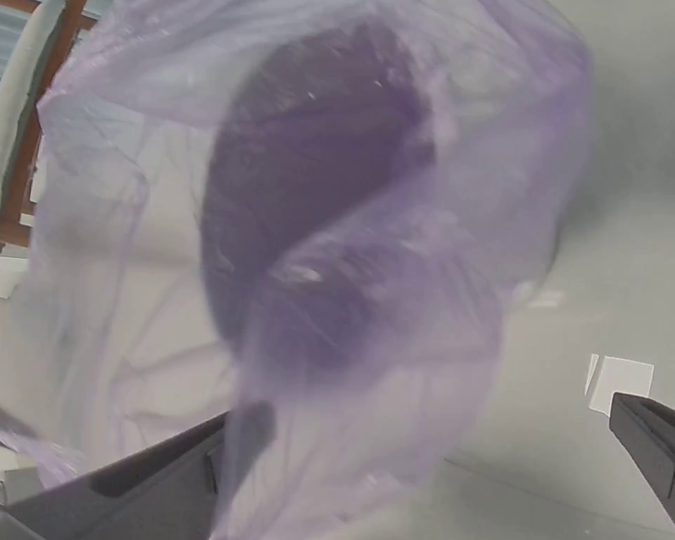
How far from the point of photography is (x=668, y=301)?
8.64 inches

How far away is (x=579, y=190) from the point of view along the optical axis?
0.278m

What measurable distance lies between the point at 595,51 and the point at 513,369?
0.334 m

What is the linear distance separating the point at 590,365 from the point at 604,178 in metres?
0.174

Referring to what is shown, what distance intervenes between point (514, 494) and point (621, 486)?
4.49 inches

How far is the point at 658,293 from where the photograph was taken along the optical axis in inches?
8.90

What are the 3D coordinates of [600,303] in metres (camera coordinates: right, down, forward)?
(0.228, 0.036, 0.265)

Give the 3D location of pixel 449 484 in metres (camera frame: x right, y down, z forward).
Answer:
(0.118, 0.258, 0.389)

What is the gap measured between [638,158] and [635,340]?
0.165 metres

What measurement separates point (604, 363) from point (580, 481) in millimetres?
125

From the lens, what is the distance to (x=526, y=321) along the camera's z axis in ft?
1.052

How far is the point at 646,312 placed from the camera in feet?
0.767

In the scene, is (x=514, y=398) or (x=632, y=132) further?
(x=514, y=398)

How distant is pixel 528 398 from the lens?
1.042 ft

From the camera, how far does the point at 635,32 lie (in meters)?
0.220

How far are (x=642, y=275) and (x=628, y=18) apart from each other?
25.6cm

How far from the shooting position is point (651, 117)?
0.725 ft

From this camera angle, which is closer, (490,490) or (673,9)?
(673,9)

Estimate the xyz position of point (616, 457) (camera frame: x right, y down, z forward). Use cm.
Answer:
(23.8, 18.2, 24.8)

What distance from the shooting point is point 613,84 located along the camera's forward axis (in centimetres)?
24.4
